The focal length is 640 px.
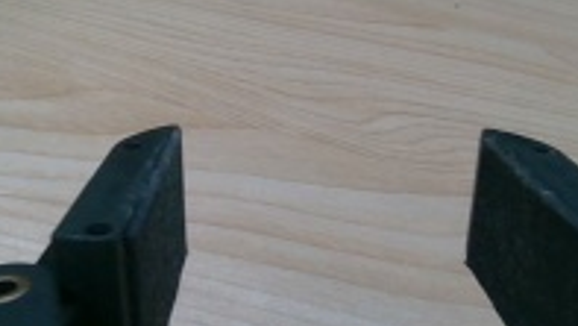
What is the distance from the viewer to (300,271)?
0.168 metres

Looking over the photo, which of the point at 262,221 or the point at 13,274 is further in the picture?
the point at 262,221

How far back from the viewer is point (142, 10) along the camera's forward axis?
0.842 ft

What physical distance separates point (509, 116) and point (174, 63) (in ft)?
0.402

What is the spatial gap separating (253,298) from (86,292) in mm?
92

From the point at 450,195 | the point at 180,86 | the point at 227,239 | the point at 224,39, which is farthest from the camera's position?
the point at 224,39

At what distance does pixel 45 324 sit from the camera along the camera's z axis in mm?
62

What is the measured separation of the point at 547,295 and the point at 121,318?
0.053m

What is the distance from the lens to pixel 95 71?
223 millimetres

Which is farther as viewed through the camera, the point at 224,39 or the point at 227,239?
the point at 224,39

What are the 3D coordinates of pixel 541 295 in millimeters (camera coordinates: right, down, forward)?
(33, 17, 83)

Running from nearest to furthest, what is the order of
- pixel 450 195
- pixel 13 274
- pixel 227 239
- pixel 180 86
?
pixel 13 274
pixel 227 239
pixel 450 195
pixel 180 86

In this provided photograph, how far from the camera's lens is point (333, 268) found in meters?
0.170

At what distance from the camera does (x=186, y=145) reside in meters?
0.200

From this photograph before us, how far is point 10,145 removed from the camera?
0.191 m

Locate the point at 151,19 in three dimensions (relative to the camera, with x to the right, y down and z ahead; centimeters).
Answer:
(-5.5, -5.7, 25.2)

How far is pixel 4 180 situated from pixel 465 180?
13.8cm

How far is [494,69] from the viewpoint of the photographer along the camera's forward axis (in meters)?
0.253

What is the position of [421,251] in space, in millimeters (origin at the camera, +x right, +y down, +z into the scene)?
(37, 24, 179)

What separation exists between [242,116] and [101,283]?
14.5cm

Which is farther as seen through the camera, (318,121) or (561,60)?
(561,60)

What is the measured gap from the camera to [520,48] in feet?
0.876

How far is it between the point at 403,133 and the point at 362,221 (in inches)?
1.78
